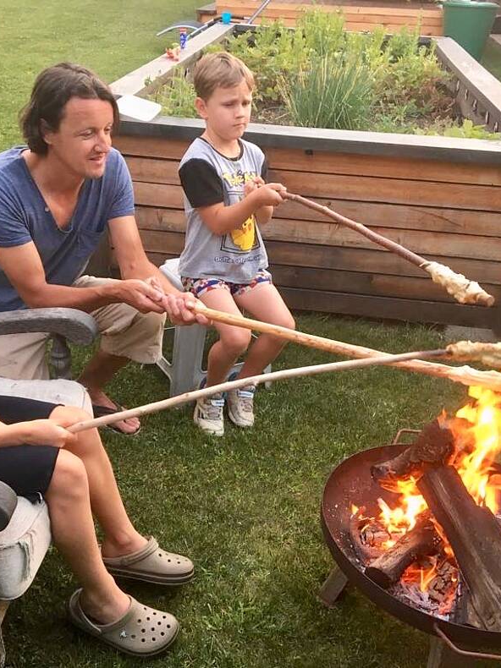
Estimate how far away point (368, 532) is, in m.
2.13
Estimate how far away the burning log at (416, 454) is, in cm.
209.4
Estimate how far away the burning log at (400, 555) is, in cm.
199.1
